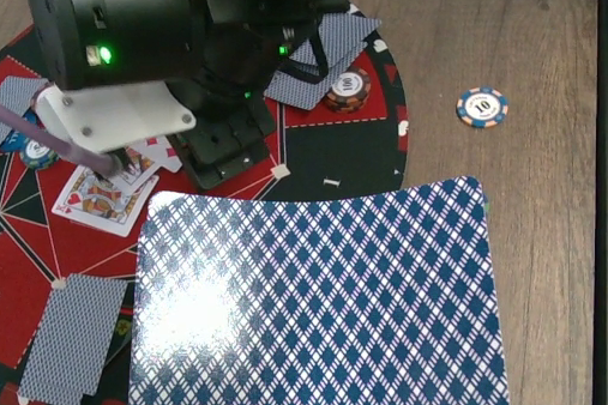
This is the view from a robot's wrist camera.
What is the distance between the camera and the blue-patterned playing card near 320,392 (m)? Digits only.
0.072
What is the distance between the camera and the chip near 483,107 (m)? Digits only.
0.387
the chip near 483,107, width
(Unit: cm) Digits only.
4.0
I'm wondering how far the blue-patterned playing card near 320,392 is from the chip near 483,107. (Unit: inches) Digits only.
14.7
